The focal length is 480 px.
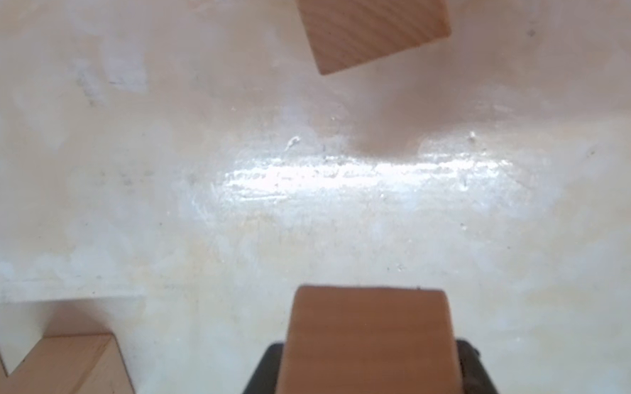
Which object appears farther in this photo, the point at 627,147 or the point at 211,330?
the point at 211,330

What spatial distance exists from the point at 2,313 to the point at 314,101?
5.52 inches

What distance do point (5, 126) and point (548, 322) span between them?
0.597 feet

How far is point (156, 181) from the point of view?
0.157 meters

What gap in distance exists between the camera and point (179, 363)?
0.629 feet

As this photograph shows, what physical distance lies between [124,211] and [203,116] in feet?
0.142

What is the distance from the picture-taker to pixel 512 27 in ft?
0.384

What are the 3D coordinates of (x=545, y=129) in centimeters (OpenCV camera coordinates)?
(6.5, -1.8, 12.9)

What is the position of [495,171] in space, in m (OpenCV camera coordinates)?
(0.053, -0.007, 0.137)

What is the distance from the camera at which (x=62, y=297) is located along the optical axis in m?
0.186

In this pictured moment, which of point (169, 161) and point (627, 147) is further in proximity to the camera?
point (169, 161)

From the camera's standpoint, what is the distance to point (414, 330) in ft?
0.277

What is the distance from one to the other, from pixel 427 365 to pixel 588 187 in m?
0.088

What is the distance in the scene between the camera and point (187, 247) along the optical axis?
0.167 metres

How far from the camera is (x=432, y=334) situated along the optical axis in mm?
84

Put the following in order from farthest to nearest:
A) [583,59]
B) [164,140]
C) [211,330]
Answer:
[211,330] > [164,140] > [583,59]

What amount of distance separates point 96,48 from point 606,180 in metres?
0.152

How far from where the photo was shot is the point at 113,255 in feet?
0.568

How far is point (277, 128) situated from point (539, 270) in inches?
3.62

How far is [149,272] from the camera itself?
17.4 cm

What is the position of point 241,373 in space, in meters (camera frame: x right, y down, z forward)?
(-0.025, 0.057, 0.190)

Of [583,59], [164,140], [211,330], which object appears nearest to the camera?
[583,59]

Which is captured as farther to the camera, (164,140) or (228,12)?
(164,140)
